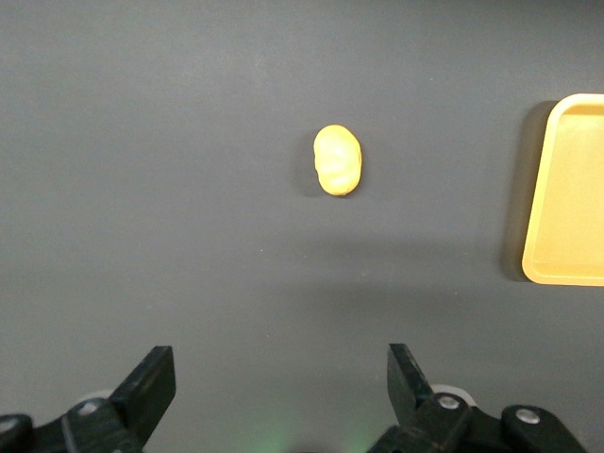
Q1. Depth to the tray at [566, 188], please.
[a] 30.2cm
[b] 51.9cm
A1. [b]

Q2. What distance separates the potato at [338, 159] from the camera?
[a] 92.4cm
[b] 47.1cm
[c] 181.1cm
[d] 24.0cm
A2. [b]

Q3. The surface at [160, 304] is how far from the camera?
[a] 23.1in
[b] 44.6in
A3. [a]

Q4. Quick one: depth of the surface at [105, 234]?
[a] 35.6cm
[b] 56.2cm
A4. [b]

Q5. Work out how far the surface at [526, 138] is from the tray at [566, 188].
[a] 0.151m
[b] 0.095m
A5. [b]

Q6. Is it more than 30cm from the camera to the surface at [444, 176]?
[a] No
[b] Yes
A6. [b]

